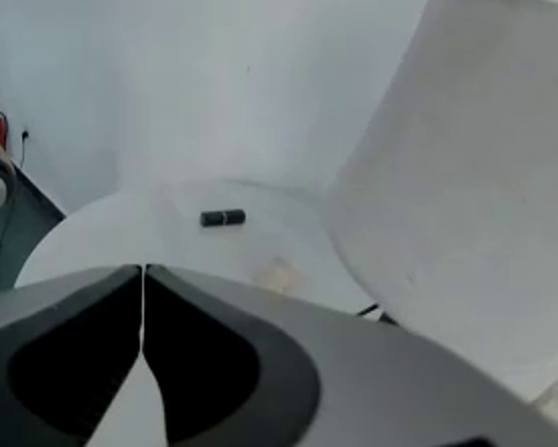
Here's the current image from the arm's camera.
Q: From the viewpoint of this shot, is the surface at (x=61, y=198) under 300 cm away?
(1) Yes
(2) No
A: (1) Yes
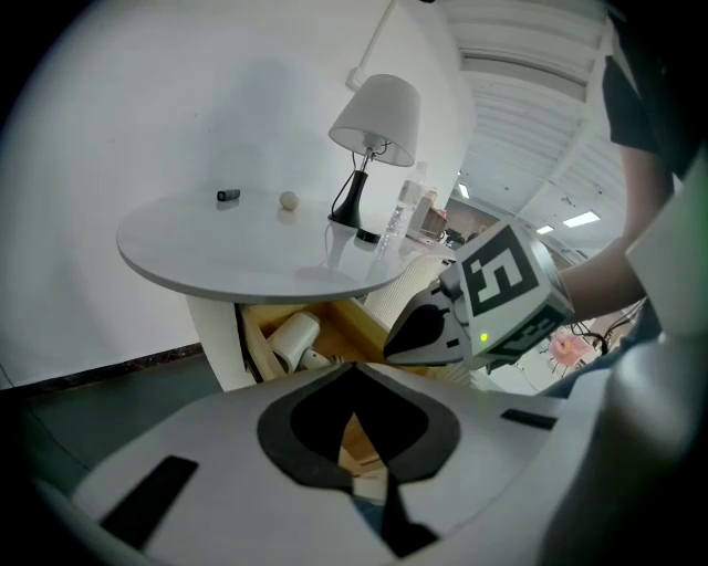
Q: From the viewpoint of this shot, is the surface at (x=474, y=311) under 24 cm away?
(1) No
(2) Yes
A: (2) Yes
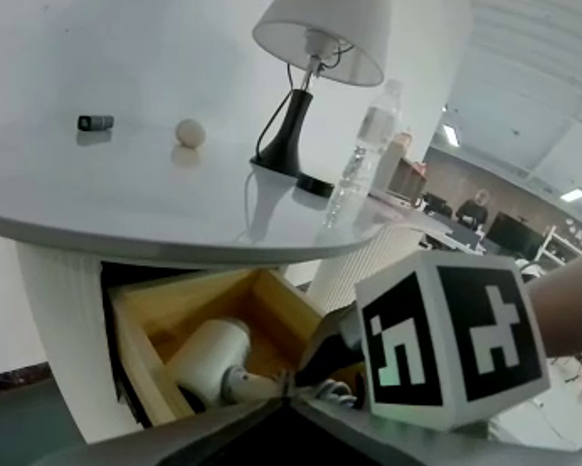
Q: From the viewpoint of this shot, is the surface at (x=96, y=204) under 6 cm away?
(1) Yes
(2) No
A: (2) No
